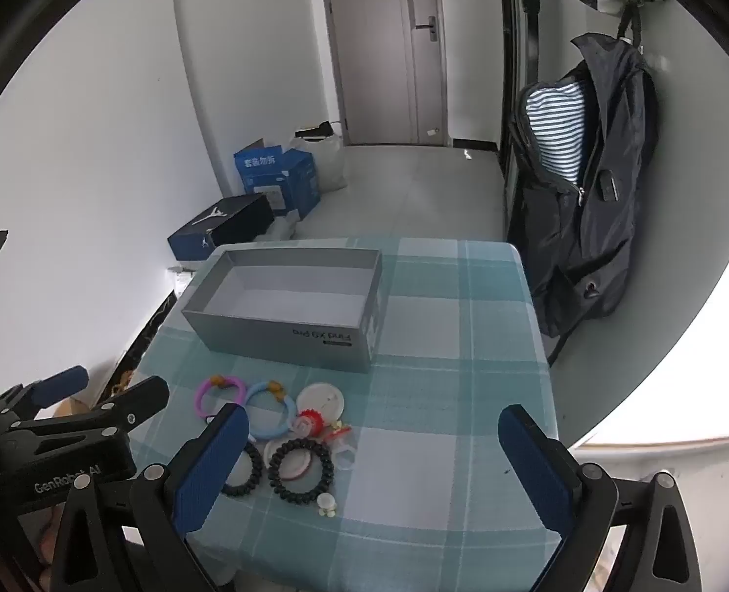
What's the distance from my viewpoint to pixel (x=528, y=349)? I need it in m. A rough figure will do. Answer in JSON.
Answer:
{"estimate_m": 0.25}
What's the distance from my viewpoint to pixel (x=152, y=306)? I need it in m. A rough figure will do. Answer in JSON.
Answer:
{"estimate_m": 0.91}
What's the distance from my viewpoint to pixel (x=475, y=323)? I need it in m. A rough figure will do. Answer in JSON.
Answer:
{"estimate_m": 0.28}
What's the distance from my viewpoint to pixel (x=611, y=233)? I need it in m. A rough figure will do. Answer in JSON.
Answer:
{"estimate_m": 0.28}
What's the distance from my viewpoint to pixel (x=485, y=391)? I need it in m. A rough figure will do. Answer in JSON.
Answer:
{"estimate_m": 0.23}
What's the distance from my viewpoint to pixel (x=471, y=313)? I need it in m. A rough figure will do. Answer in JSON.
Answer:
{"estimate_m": 0.29}
